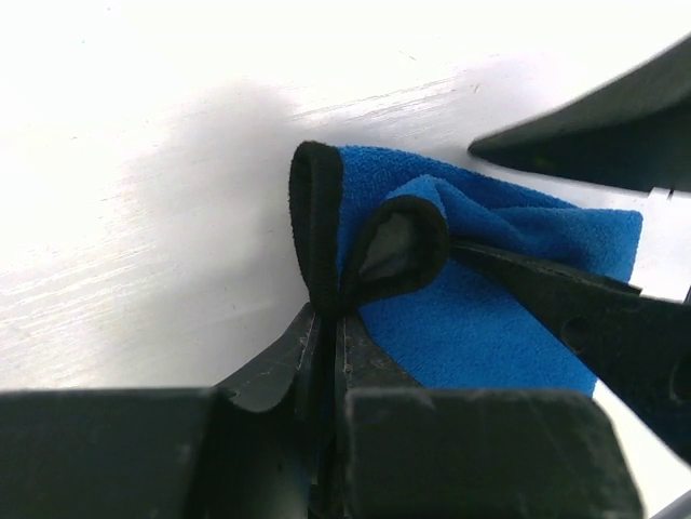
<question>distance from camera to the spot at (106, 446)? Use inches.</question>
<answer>Around 1.2 inches.</answer>
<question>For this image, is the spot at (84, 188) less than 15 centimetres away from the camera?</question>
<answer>yes</answer>
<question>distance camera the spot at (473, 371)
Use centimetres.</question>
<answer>16.2 centimetres from the camera.</answer>
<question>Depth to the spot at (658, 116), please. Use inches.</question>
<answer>Maybe 3.7 inches.</answer>
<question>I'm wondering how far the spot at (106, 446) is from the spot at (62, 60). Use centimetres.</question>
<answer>About 11.9 centimetres.</answer>
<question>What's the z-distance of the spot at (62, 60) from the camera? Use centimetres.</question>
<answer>I'd estimate 11.0 centimetres.</answer>
